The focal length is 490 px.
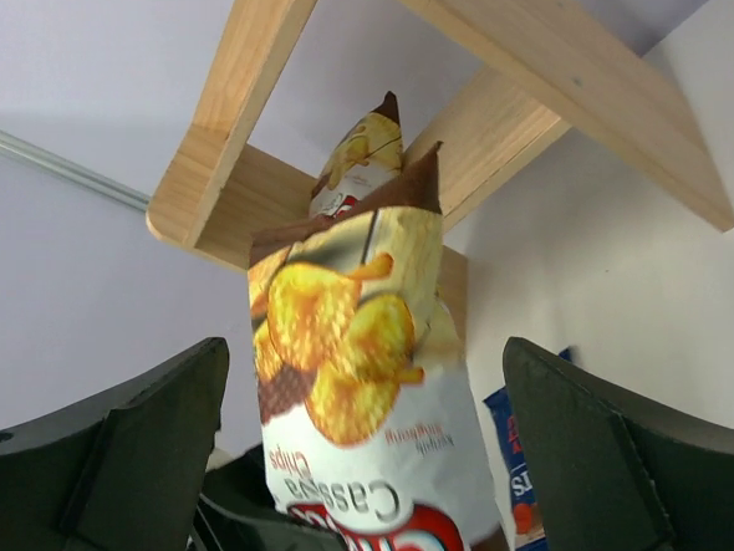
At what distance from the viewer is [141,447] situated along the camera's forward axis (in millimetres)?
93

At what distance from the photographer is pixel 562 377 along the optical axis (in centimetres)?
10.7

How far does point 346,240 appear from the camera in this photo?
10.66 inches

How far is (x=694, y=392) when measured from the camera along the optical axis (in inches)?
16.35

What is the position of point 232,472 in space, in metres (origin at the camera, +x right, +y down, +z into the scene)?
(-0.100, 0.145, 0.355)

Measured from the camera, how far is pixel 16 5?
733 mm

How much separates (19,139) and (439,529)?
3.596ft

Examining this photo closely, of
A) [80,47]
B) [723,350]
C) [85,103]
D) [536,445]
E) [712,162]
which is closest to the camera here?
[536,445]

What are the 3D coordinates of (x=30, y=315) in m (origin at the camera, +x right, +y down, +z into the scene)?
(-0.597, 0.071, 0.856)

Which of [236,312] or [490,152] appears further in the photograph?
[236,312]

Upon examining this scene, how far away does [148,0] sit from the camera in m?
0.700

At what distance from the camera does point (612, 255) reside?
557 millimetres

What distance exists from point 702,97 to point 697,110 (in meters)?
0.016

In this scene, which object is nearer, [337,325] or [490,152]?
[337,325]

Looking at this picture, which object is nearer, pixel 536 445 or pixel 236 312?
pixel 536 445

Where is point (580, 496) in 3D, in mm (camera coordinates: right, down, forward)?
(43, 44, 95)

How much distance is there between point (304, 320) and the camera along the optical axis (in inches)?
10.43

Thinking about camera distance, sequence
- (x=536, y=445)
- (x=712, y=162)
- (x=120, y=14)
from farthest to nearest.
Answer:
1. (x=120, y=14)
2. (x=712, y=162)
3. (x=536, y=445)

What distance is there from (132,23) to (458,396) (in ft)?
2.505

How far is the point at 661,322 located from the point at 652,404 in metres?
0.446

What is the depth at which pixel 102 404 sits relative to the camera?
93 mm

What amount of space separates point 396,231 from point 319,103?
602mm
